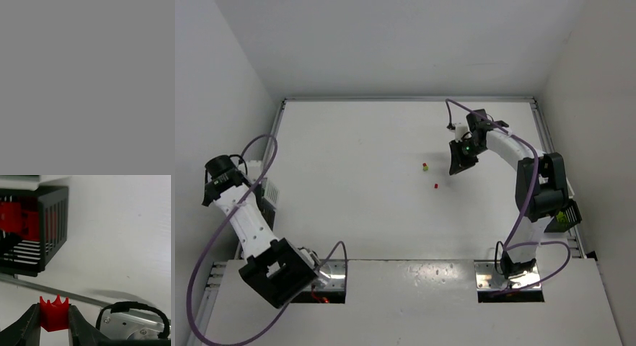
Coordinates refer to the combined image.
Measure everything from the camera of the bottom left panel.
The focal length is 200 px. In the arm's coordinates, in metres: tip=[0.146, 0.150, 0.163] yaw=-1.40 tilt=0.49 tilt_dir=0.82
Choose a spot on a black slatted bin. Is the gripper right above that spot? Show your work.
Black slatted bin: at (15, 223)
Where the gripper would land: (54, 308)
Error right in the image ≈ -0.075 m
Error up in the image ≈ 0.043 m
Image right, in the arm's axes = (cos(yaw), sin(yaw)) = (cos(-1.40), sin(-1.40)) = (0.170, -0.985)
Image up, in the arm's axes = (-sin(yaw), cos(yaw)) = (0.985, 0.170)
Move = error right * image right + error up * image up = -0.075 * (0.170, -0.985) + 0.043 * (0.985, 0.170) = (0.030, 0.081) m
Target = tip + move = (0.146, 0.150) + (0.030, 0.081) = (0.176, 0.231) m
Distance to move = sqrt(0.030^2 + 0.081^2) = 0.086 m
Lined up (within 0.02 m)? 0.086 >= 0.02, so no
